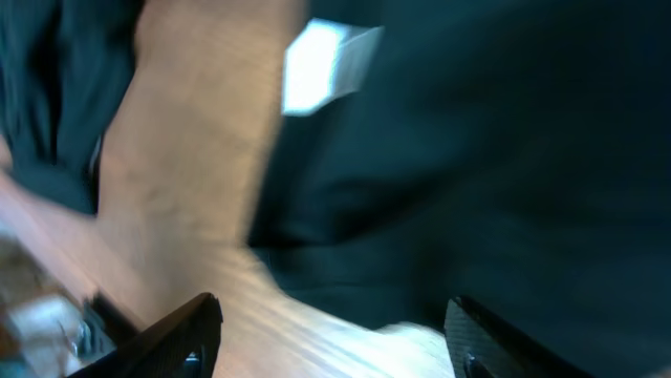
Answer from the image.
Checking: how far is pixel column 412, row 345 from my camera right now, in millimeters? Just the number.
215
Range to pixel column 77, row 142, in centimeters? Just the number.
34
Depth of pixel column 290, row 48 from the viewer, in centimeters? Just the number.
21
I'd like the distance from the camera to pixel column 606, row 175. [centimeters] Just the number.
14
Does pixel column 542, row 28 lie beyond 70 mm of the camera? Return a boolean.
true
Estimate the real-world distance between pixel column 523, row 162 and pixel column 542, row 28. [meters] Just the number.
0.06
